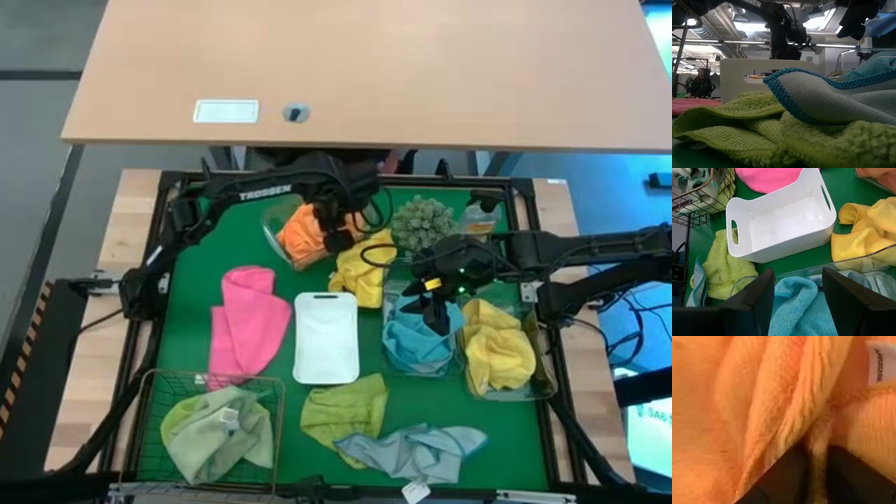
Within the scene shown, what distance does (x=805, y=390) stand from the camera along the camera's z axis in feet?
0.31

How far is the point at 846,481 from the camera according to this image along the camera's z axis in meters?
0.08

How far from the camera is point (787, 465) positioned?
92mm

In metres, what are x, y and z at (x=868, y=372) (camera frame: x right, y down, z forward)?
(0.026, -0.015, 0.102)

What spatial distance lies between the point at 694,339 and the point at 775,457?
0.176ft

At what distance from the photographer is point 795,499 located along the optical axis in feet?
0.24

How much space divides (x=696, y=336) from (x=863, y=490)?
0.08 meters

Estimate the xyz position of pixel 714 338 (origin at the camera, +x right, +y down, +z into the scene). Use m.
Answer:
(-0.025, -0.029, 0.118)

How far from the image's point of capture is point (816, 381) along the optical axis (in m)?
0.10

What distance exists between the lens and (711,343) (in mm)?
118

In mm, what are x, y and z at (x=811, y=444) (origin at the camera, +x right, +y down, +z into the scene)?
(8, 7, 99)

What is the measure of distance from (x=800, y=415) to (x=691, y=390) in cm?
4.4

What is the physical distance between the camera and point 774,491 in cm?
7.5

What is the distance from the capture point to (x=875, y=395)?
99 mm

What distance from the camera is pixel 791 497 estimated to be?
72 mm
